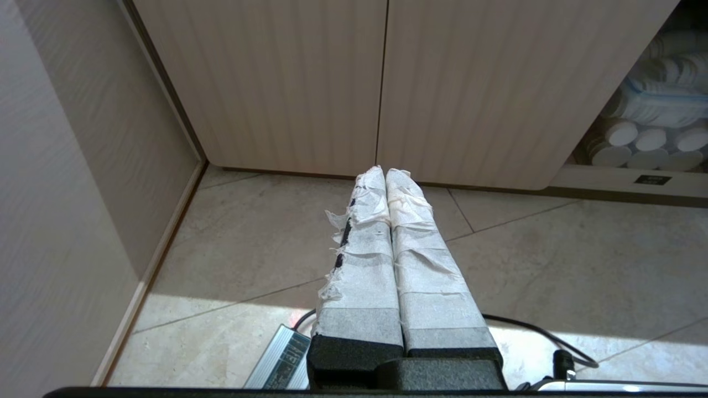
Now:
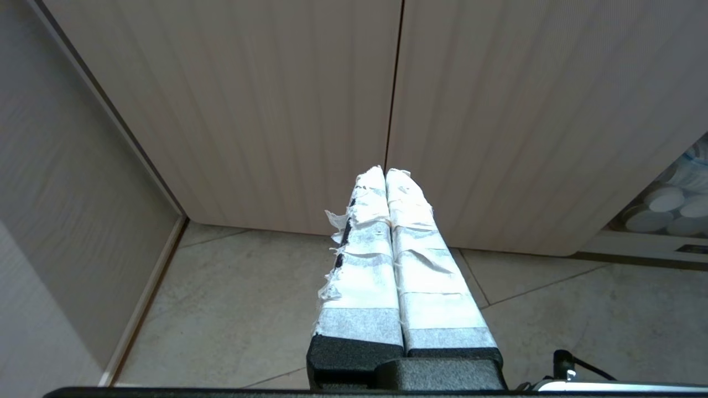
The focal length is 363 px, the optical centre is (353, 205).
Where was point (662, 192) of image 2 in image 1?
[619, 126]
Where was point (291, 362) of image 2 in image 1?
[300, 277]
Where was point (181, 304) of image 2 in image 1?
[203, 233]
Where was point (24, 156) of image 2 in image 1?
[86, 76]
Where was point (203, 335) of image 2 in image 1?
[223, 257]
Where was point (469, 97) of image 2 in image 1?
[448, 26]
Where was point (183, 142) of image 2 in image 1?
[210, 78]
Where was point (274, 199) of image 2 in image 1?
[284, 137]
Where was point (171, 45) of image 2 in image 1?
out of view
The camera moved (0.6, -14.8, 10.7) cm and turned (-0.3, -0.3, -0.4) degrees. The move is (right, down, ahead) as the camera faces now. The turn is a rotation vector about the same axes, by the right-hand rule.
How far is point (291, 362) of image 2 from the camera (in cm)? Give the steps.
In image 1: (300, 277)
Lens distortion: small
With the camera's turn undone = (300, 277) rotated by (0.3, 0.3, 0.4) degrees = (301, 275)
Disparity in y = 275 - 362 = -87 px
Pixels from centre = 275 - 205 = 70 px
Depth = (focal length * move down - pixels from centre * move ahead) / disparity = (363 * (-14.8) - 70 * 10.7) / (-87) = (-5372.4 - 749) / (-87) = -6121.4 / (-87) = 70.4 cm
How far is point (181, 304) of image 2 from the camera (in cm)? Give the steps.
In image 1: (203, 233)
Lens distortion: small
With the camera's turn undone = (203, 233) rotated by (0.3, 0.3, 0.4) degrees = (205, 230)
Disparity in y = 230 - 304 = -74 px
Pixels from centre = 230 - 205 = 25 px
Depth = (focal length * move down - pixels from centre * move ahead) / disparity = (363 * (-14.8) - 25 * 10.7) / (-74) = (-5372.4 - 267.5) / (-74) = -5639.9 / (-74) = 76.2 cm
